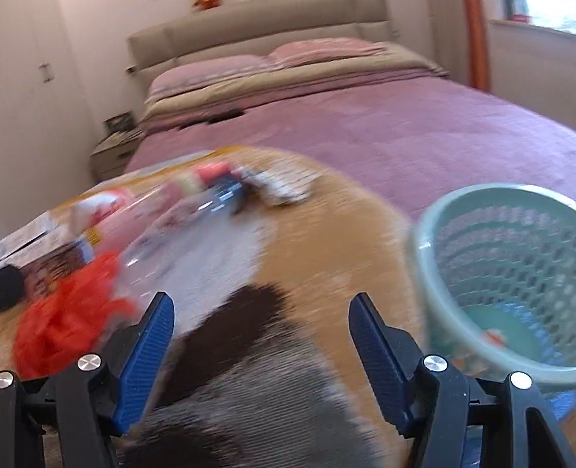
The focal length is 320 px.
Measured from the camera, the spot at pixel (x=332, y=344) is 8 inches away.
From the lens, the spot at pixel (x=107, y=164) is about 77 inches away.
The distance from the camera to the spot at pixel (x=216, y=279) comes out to 11 inches.
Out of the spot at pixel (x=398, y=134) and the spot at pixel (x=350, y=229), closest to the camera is the spot at pixel (x=350, y=229).
